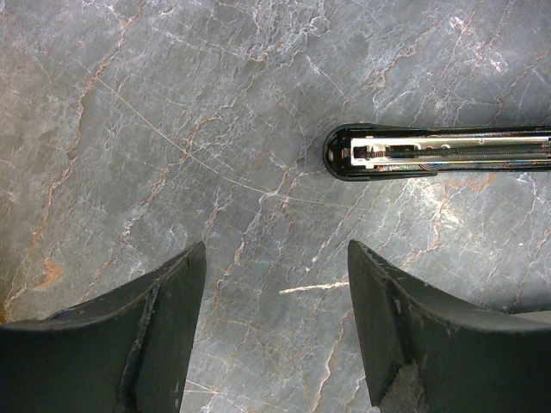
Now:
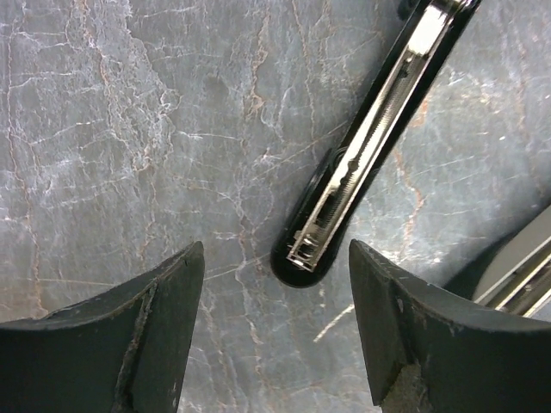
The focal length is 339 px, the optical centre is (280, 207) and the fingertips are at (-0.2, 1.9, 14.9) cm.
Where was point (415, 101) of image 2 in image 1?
[490, 167]
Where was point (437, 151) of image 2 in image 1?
[473, 219]
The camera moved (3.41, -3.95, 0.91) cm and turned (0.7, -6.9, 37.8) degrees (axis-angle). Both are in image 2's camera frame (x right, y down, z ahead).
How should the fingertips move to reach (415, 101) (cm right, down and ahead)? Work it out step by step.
Same point in image 1: (490, 167)
Lens distortion: small
Without the rotation = (490, 167) rotated by (-0.7, 6.9, -37.8) degrees = (472, 25)
Parallax in y = 25 - 101 = -76 px
Pixels from centre = 25 - 207 = -182 px
Depth = (focal length * move down - pixels from centre * move ahead) / parallax = (339 * (-3.95) - (-182) * 0.91) / (-76) = (-1339.05 - (-165.62)) / (-76) = -1173.43 / (-76) = 15.4 cm
Right of the camera = (x - centre x) * depth / focal length = (415 - 280) * 15.4 / 339 = 6.1 cm
Down from the camera = (y - centre y) * depth / focal length = (101 - 207) * 15.4 / 339 = -4.8 cm
From the fingertips = (right, down, depth) - fingertips = (6.1, -4.8, 15.4) - (-0.2, 1.9, 14.9) = (6.3, -6.7, 0.5) cm
Between the fingers? no
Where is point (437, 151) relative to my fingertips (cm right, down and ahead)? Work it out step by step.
Same point in image 1: (473, 219)
Lens distortion: small
Without the rotation = (473, 219) rotated by (-0.7, 6.9, -37.8) degrees = (493, 80)
Parallax in y = 80 - 151 = -71 px
Pixels from centre = 80 - 207 = -127 px
Depth = (focal length * move down - pixels from centre * move ahead) / parallax = (339 * (-3.95) - (-127) * 0.91) / (-71) = (-1339.05 - (-115.57)) / (-71) = -1223.48 / (-71) = 17.2 cm
Right of the camera = (x - centre x) * depth / focal length = (437 - 280) * 17.2 / 339 = 8.0 cm
Down from the camera = (y - centre y) * depth / focal length = (151 - 207) * 17.2 / 339 = -2.8 cm
From the fingertips = (right, down, depth) - fingertips = (8.0, -2.8, 17.2) - (-0.2, 1.9, 14.9) = (8.2, -4.7, 2.3) cm
Between the fingers? no
